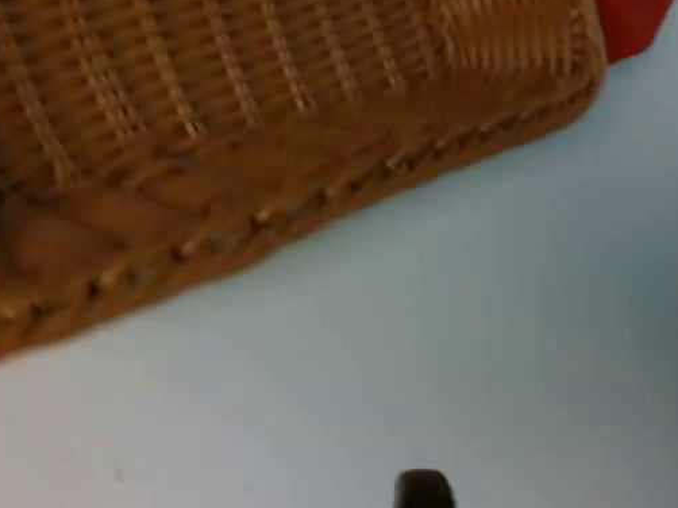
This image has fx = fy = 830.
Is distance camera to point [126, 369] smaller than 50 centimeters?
yes
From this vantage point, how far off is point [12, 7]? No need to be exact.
~26 centimeters
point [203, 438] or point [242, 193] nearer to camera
point [242, 193]
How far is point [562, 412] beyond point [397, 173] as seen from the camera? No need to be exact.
~11 centimeters
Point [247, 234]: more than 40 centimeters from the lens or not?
no
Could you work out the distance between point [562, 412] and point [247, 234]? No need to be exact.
~22 centimeters
